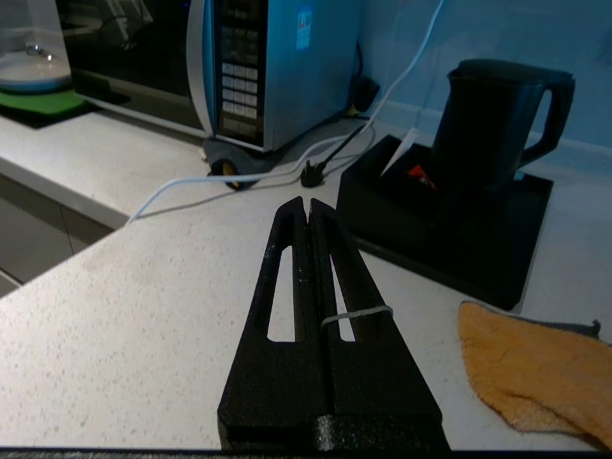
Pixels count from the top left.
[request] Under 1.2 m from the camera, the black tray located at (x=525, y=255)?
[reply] yes
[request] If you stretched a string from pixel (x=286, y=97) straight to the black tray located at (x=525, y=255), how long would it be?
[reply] ~41.4 cm
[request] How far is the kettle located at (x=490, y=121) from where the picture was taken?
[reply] ~59.7 cm
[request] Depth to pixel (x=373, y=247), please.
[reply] ~51.6 cm
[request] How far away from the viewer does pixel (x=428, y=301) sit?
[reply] ~46.9 cm
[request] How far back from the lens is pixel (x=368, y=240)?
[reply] ~52.1 cm
